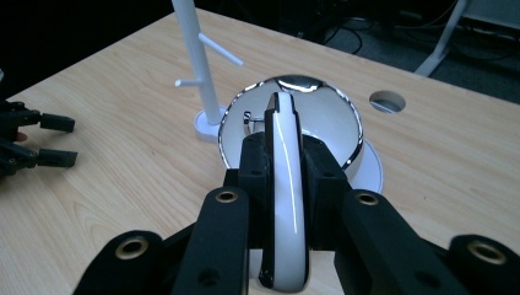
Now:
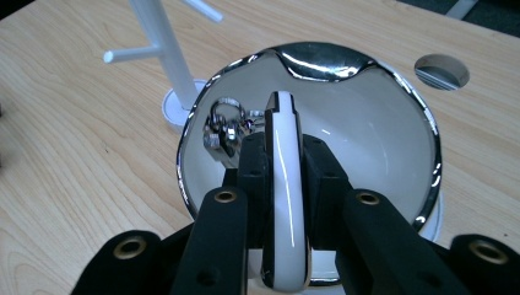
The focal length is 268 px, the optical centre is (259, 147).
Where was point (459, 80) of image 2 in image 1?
[400, 107]
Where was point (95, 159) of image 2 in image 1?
[144, 158]
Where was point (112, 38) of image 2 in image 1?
[153, 80]
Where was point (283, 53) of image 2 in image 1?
[279, 80]
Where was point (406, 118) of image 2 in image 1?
[345, 113]
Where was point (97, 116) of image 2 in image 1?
[144, 131]
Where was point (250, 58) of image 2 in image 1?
[261, 83]
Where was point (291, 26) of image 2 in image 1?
[284, 72]
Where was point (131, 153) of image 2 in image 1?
[171, 154]
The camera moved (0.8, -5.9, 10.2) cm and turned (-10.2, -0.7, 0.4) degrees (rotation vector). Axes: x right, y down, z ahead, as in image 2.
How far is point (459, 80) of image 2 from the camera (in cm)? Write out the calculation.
In image 1: (400, 107)
Lens distortion: small
Corrected for the turn = (400, 107) rotated by (10.2, 0.7, -0.4) degrees = (410, 55)
Parallax in x = 410 − 459 = -49 px
Pixels from centre = 410 − 259 = 151 px
Depth = (focal length × move right − pixels from centre × move ahead) ÷ parallax = (268 × 0.8 − 151 × 10.2) ÷ (-49) = (214.4 − 1540.2) ÷ (-49) = -1325.8 ÷ (-49) = 27.1 cm
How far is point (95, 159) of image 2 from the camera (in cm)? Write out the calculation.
In image 1: (144, 158)
Lens distortion: small
Corrected for the turn = (144, 158) rotated by (10.2, 0.7, -0.4) degrees = (147, 111)
Parallax in x = 147 − 95 = 52 px
Pixels from centre = 147 − 259 = -112 px
Depth = (focal length × move right − pixels from centre × move ahead) ÷ parallax = (268 × 0.8 − (-112) × 10.2) ÷ 52 = (214.4 − (-1142.4)) ÷ 52 = 1356.8 ÷ 52 = 26.1 cm
